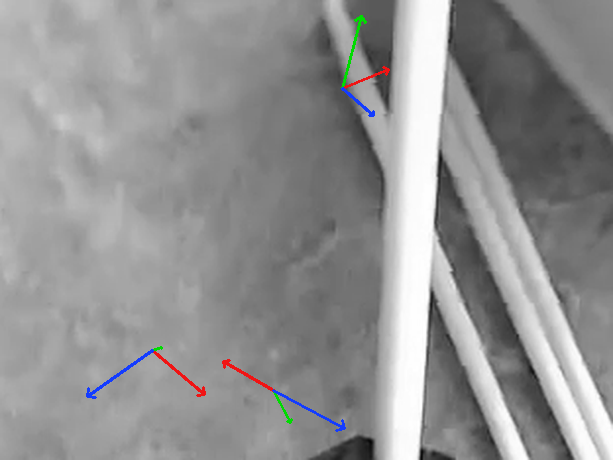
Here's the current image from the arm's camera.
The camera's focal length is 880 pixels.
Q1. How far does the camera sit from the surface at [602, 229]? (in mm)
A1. The camera sees the surface at [602, 229] at a depth of 206 mm.

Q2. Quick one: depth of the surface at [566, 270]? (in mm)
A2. Along the camera's viewing axis, the surface at [566, 270] is 205 mm out.

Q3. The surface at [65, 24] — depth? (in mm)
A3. Along the camera's viewing axis, the surface at [65, 24] is 212 mm out.

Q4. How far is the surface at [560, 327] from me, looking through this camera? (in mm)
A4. The depth of the surface at [560, 327] is 198 mm.

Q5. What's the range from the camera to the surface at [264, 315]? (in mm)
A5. From where the picture was taken, the surface at [264, 315] is about 202 mm away.

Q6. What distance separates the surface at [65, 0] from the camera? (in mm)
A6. From the lens, the surface at [65, 0] is about 213 mm away.

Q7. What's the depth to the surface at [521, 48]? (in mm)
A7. In camera coordinates, the surface at [521, 48] has a depth of 213 mm.

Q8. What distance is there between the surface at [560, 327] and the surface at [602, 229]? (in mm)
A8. Between the surface at [560, 327] and the surface at [602, 229], the distance is 27 mm.

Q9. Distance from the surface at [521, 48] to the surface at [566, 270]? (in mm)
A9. The surface at [566, 270] and the surface at [521, 48] are 55 mm apart.

